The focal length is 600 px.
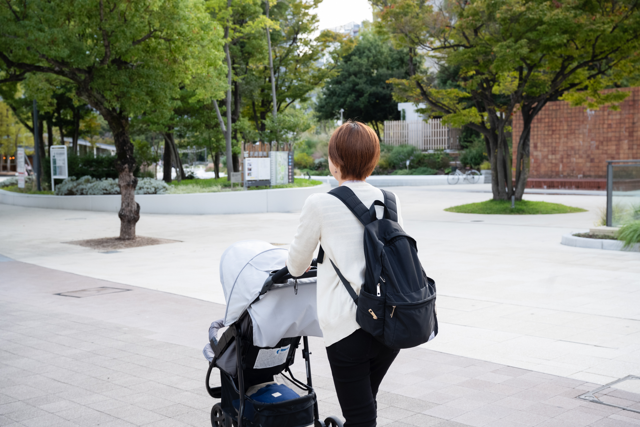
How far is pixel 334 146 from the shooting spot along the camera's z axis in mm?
2643

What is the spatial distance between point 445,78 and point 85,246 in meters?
31.9

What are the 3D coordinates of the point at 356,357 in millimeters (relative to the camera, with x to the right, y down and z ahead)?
(151, 596, 2480)

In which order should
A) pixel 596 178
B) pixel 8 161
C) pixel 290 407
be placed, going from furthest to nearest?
pixel 8 161, pixel 596 178, pixel 290 407

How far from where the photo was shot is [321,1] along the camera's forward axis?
2997 cm

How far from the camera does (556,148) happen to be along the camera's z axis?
29.2 metres

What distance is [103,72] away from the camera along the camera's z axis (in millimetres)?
12148

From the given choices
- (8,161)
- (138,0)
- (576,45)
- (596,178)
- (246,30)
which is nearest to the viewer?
(138,0)

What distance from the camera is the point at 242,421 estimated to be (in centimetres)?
309

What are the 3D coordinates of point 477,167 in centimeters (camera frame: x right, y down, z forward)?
(999, -294, 3794)

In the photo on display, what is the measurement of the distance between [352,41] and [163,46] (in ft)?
80.8

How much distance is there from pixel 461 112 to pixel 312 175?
2279cm

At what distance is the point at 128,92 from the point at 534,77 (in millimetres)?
11460

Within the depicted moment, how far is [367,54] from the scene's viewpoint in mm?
46094

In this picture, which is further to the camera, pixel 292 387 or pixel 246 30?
pixel 246 30

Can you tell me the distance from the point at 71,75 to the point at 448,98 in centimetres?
1145

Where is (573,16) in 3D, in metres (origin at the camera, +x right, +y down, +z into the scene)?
(6.30, -4.90, 14.84)

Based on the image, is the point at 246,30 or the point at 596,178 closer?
the point at 246,30

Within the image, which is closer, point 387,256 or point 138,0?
point 387,256

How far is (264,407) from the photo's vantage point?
308 cm

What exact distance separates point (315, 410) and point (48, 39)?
990 cm

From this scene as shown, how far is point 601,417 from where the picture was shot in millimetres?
3734

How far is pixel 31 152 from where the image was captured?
2045 inches
